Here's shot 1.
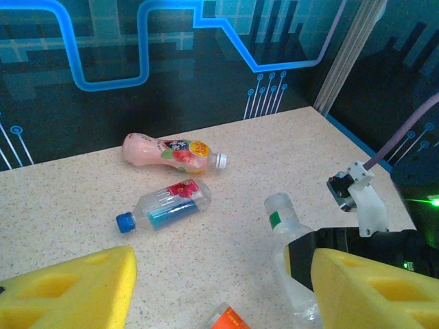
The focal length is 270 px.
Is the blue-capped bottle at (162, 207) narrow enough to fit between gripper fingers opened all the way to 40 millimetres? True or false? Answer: false
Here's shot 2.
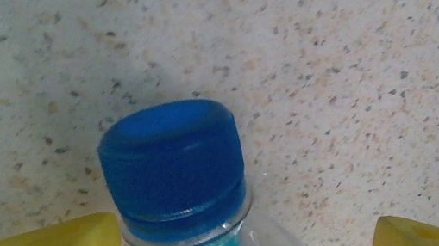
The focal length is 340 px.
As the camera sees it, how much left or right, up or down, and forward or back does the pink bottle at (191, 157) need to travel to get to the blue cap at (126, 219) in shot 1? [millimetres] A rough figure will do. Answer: 94 millimetres left, 102 millimetres down, 100 millimetres back
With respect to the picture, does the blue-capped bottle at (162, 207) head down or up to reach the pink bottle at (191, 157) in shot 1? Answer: up
